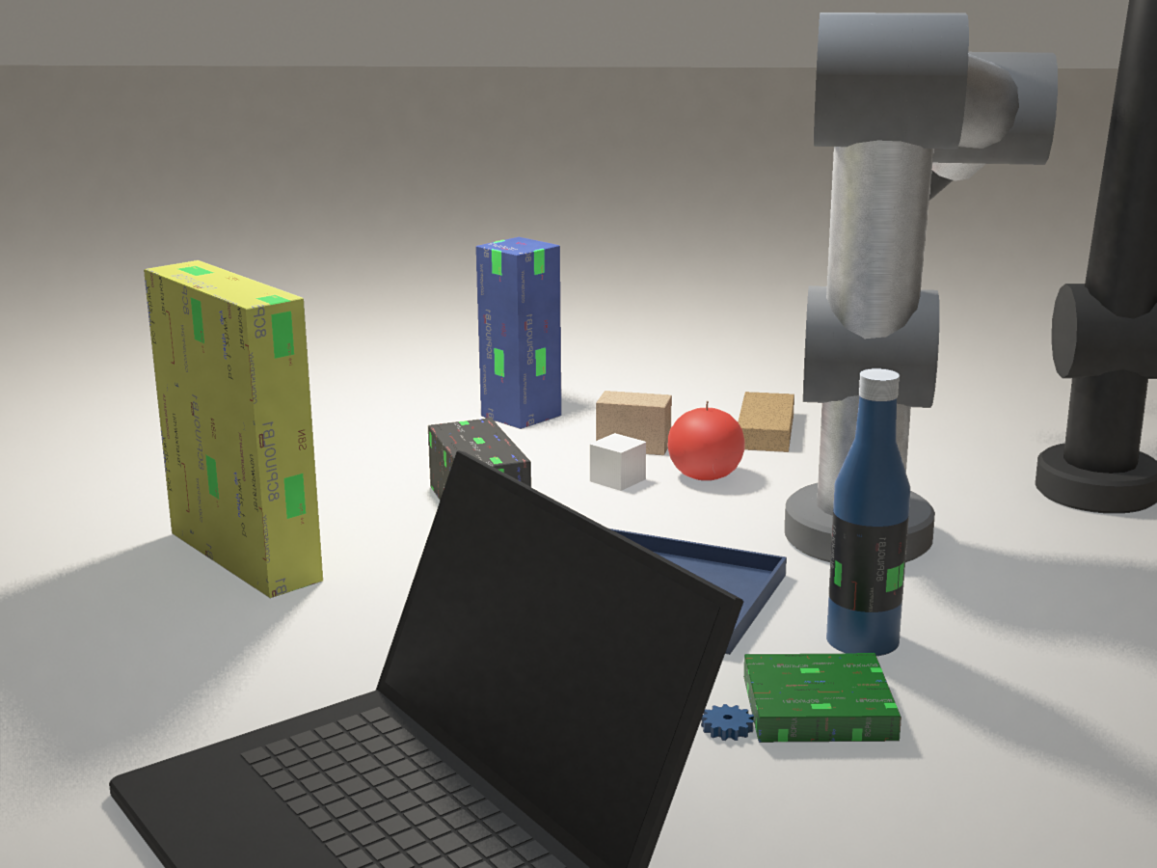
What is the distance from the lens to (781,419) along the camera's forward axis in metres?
1.692

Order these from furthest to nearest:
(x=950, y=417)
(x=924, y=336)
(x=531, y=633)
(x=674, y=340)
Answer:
1. (x=674, y=340)
2. (x=950, y=417)
3. (x=924, y=336)
4. (x=531, y=633)

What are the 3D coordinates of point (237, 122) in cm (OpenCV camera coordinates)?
(-98.1, -89.7, 428.3)

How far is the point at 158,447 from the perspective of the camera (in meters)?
1.693

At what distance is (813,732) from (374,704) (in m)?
0.327

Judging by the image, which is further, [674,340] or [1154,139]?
[674,340]

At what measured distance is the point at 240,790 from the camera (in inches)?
39.86

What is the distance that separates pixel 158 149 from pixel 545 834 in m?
3.176

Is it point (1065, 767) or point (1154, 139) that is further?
point (1154, 139)

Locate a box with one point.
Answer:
[635,418]

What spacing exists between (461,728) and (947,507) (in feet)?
2.165

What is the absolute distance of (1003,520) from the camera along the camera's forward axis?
1.478 metres

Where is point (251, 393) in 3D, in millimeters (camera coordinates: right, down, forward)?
(-277, -35, 1258)

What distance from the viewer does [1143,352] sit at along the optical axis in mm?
1449

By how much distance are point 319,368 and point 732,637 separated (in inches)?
36.68

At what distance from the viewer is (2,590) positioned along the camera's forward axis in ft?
4.397

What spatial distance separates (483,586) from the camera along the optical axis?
1068mm

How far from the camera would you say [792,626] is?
4.146 ft
